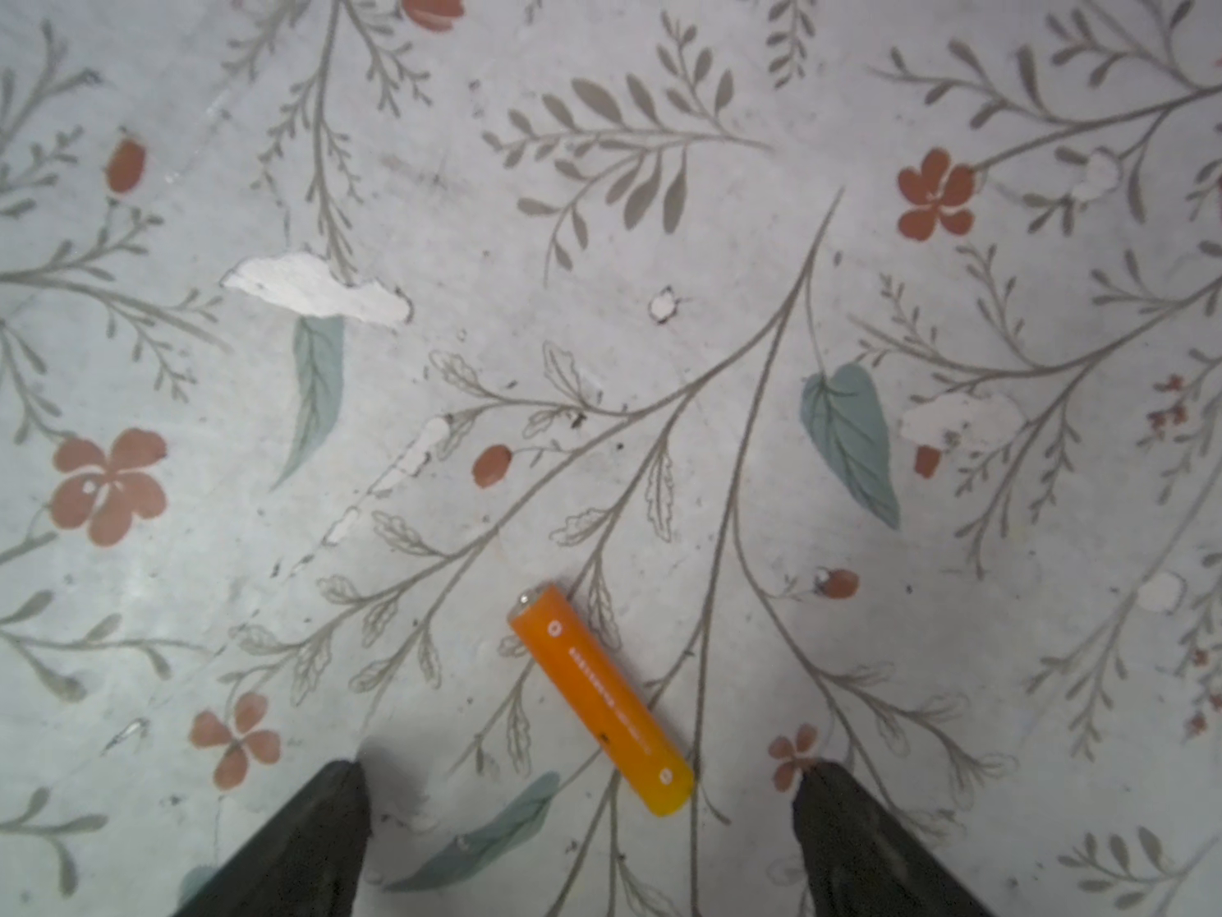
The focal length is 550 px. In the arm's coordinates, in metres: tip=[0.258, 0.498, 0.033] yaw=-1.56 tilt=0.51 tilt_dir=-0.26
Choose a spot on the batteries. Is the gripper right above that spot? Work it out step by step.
Batteries: pixel (600, 699)
Going straight down, the gripper lands at: (571, 766)
Gap right in the image ≈ 0.003 m
Gap up in the image ≈ 0.015 m
Image right, in the arm's axes = (cos(yaw), sin(yaw)) = (cos(-1.56), sin(-1.56)) = (0.011, -1.000)
Image up, in the arm's axes = (-sin(yaw), cos(yaw)) = (1.000, 0.011)
Move = gap right × image right + gap up × image up = 0.003 × (0.011, -1.000) + 0.015 × (1.000, 0.011) = (0.015, -0.003) m
New position = tip + move = (0.258, 0.498) + (0.015, -0.003) = (0.273, 0.495) m
Length of the move = √(0.015² + (-0.003)²) = 0.015 m
Lined up (within 0.02 m)? 0.015 < 0.02, so yes
